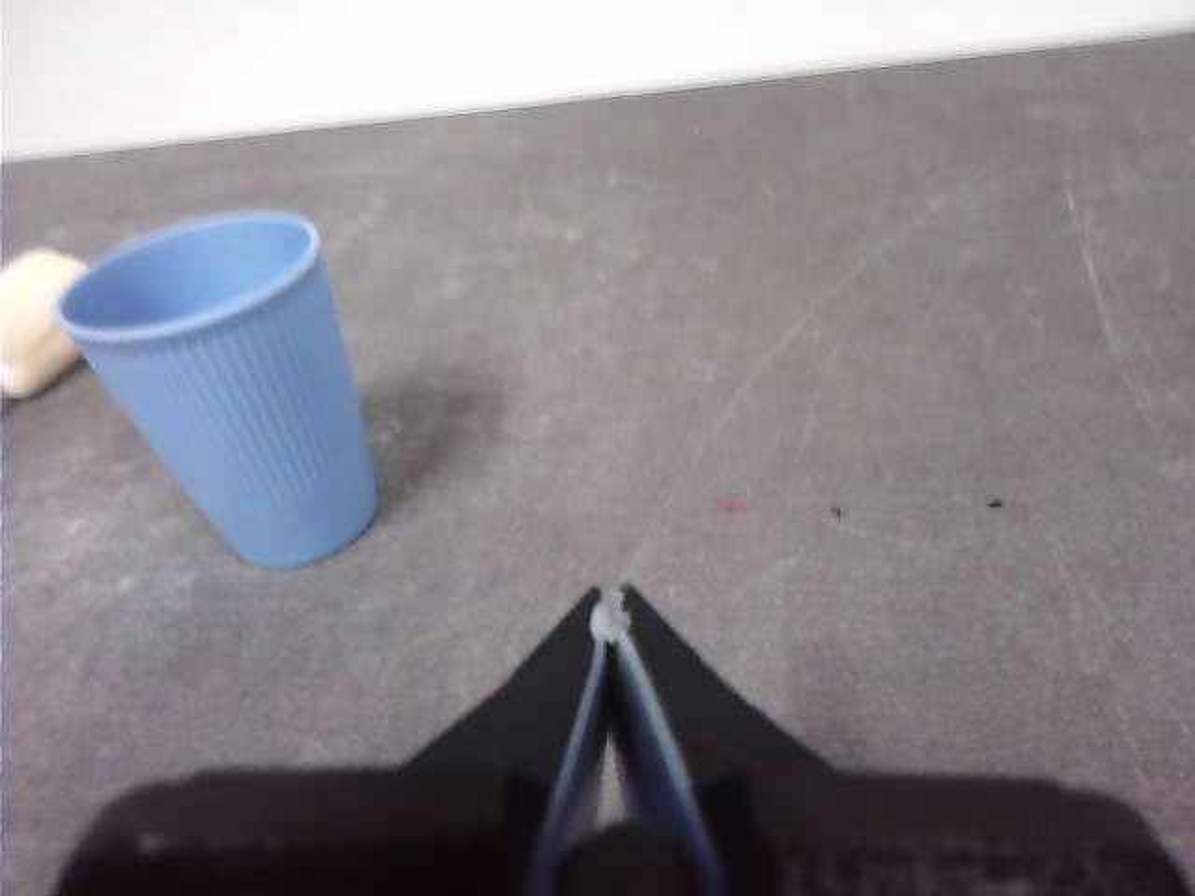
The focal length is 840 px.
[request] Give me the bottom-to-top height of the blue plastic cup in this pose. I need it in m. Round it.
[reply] 0.11 m
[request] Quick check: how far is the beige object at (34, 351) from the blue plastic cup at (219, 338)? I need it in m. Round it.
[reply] 0.26 m
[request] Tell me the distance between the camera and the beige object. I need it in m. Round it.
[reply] 0.43 m
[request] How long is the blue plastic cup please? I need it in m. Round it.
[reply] 0.12 m
